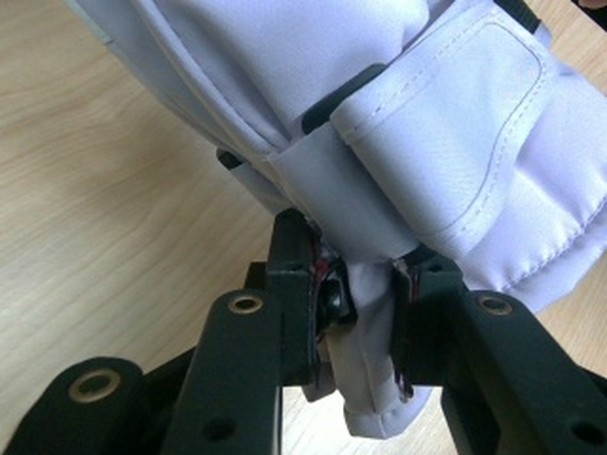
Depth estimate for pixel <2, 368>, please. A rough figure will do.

16cm

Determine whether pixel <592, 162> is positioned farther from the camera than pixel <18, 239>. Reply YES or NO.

NO

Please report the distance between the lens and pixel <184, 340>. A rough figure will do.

18cm

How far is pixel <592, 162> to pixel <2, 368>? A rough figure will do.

20cm

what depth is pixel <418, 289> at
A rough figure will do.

8cm

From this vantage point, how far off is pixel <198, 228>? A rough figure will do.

20cm

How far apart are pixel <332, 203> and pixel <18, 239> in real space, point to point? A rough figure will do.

16cm

